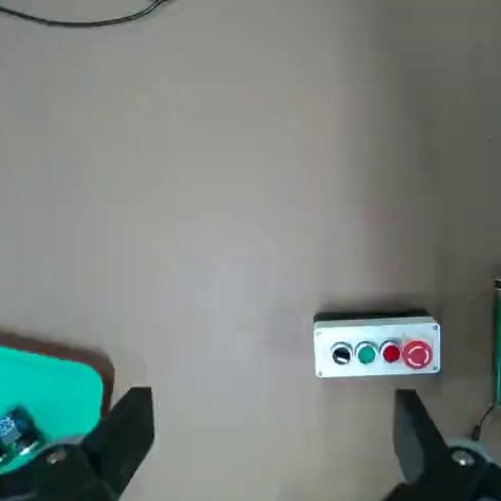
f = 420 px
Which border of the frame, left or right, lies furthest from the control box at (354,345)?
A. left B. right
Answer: A
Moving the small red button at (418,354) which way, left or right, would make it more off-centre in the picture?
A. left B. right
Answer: B
